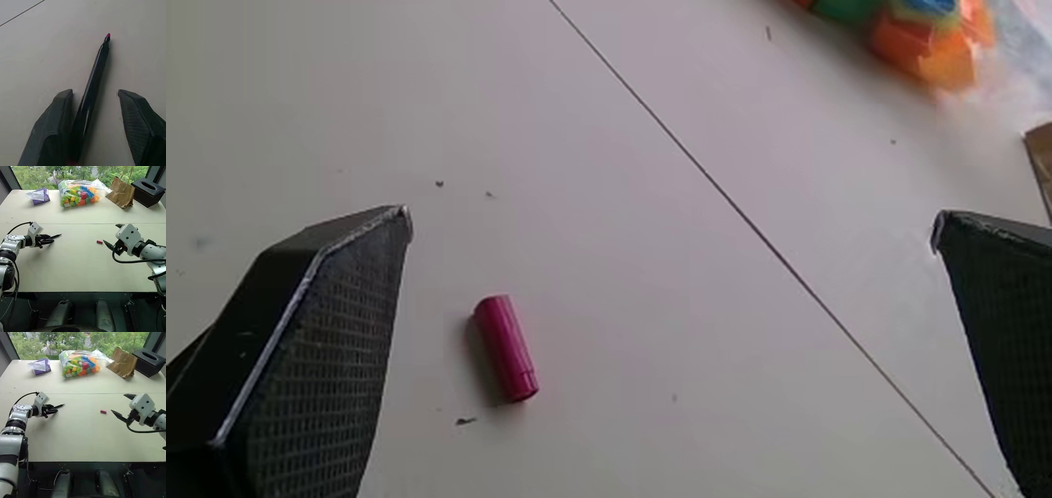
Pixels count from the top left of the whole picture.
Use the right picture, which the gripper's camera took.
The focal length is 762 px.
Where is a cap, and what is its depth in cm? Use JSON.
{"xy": [505, 348], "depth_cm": 22.2}
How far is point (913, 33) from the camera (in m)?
0.477
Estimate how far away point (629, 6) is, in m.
0.407
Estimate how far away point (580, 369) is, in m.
0.241
